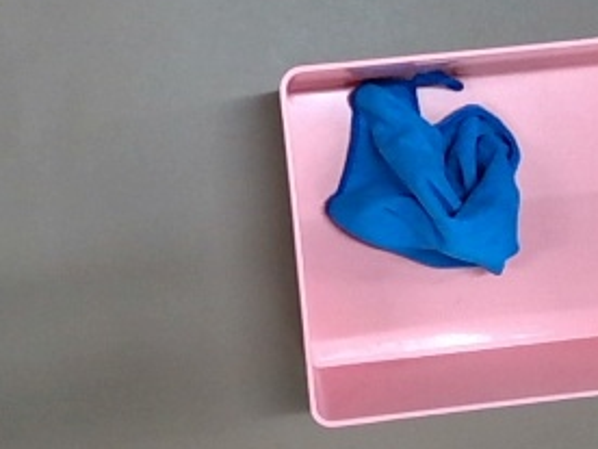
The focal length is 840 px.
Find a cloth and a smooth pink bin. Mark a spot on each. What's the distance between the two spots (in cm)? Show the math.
Cloth: at (427, 176), depth ≈ 58.8 cm
Smooth pink bin: at (529, 380), depth ≈ 60.5 cm
Offset across the image ≈ 16.6 cm
Depth offset = 60.5 − 58.8 = 1.7 cm
Total distance = √(offset across the image² + depth offset²) = √(16.6² + 1.7²) = 16.7 cm
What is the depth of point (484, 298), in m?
0.661
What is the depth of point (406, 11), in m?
0.634
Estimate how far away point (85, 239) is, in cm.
64.7
